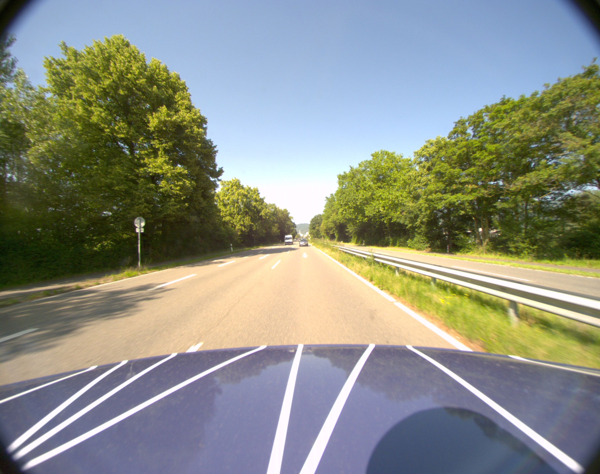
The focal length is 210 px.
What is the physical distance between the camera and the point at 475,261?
17.0 meters

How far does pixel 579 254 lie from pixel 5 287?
121ft

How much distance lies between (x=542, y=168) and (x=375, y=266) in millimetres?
15521

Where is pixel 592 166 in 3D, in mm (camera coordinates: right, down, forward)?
(13927, -3469, 10090)

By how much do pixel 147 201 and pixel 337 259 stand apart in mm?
13603

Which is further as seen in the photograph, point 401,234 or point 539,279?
point 401,234

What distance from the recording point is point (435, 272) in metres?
10.6

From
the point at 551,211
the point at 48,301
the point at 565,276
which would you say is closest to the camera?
the point at 48,301

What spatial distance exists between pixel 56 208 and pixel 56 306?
939 cm

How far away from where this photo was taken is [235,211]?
136ft

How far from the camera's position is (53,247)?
11337 mm

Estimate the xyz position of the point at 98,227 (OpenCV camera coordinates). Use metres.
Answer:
(-14.85, -0.85, 15.39)

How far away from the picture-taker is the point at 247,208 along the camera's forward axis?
42.7m

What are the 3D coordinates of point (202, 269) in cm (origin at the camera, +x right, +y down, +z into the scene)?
(-599, 185, 1274)

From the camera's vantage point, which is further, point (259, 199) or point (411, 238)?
point (259, 199)

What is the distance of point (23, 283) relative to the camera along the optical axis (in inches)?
376

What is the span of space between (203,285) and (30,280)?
8.99 meters

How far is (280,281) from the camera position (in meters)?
8.19

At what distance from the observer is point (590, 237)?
16.9 m

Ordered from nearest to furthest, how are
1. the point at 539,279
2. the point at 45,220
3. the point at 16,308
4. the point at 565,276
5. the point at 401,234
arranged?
1. the point at 16,308
2. the point at 539,279
3. the point at 565,276
4. the point at 45,220
5. the point at 401,234

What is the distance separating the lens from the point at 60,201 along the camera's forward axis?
11.3 m

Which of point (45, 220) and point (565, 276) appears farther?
point (45, 220)

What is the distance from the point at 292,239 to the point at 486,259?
128 feet
